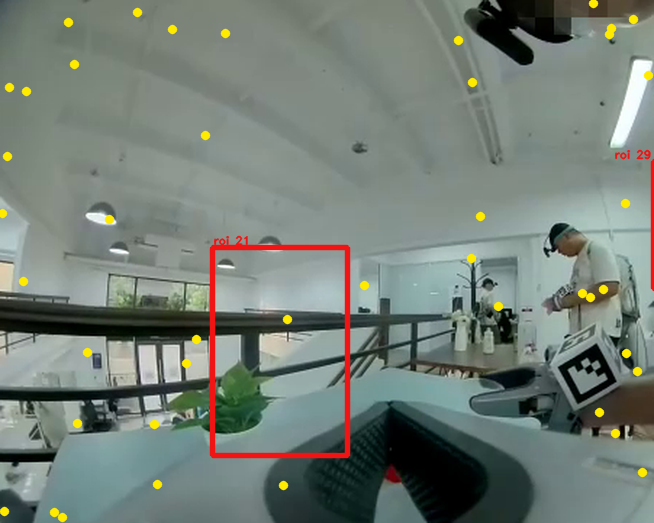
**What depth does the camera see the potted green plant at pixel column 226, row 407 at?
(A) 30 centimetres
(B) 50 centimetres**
A

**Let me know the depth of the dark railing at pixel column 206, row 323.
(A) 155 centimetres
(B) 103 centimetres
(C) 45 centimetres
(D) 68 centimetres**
D

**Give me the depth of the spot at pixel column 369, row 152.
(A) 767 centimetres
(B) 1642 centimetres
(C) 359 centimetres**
C

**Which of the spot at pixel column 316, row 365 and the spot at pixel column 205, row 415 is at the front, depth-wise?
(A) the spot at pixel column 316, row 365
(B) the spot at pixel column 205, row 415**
B

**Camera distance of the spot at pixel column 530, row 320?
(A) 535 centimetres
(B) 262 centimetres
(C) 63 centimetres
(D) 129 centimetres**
B

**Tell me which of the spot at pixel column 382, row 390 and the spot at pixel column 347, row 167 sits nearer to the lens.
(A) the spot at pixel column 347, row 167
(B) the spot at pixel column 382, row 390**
B

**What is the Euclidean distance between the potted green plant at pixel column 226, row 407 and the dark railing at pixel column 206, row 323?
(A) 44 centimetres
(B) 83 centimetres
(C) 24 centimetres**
A

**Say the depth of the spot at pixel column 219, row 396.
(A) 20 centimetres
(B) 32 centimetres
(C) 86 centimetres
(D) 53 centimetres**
B

